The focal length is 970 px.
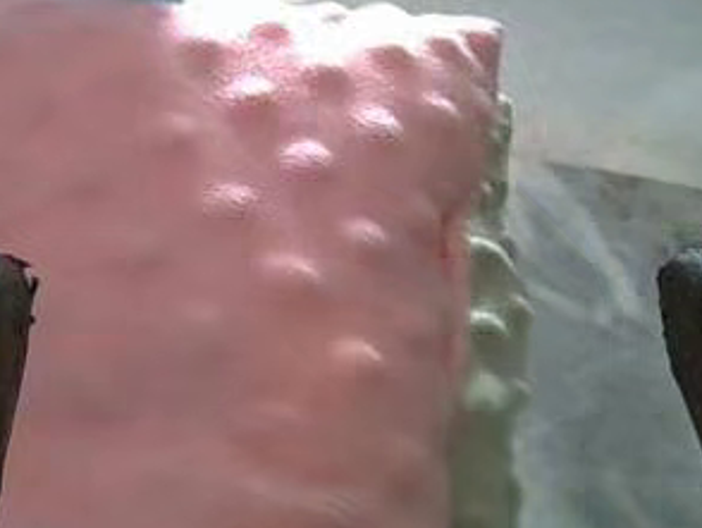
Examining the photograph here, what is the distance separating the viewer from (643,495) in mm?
588

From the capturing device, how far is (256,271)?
170mm

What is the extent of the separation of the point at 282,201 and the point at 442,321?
4.1 cm

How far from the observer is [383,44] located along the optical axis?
0.708 feet

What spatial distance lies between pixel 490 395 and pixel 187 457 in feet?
0.284

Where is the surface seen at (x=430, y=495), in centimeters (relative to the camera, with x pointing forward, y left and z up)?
(17.1, -1.4, -4.0)

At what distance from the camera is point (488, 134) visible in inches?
9.49

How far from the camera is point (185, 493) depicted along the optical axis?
0.481 ft

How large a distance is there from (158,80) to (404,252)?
0.060 meters

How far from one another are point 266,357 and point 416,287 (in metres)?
0.039

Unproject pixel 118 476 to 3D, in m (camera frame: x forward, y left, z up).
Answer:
(0.146, 0.035, -0.032)

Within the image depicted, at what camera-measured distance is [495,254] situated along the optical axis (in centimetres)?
23.8

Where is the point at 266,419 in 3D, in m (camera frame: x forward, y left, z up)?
(0.156, 0.013, -0.024)

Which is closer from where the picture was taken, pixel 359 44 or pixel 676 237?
pixel 359 44

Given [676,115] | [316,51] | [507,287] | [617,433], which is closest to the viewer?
[316,51]

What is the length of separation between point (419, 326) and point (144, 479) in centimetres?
6.0

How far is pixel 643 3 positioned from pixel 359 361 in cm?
75.8

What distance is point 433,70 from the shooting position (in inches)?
8.74

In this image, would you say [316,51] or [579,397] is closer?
[316,51]

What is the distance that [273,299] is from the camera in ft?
0.550

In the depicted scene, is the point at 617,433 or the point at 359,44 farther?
the point at 617,433

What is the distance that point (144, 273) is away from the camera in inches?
6.56

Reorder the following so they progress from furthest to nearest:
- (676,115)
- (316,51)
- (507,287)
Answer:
1. (676,115)
2. (507,287)
3. (316,51)
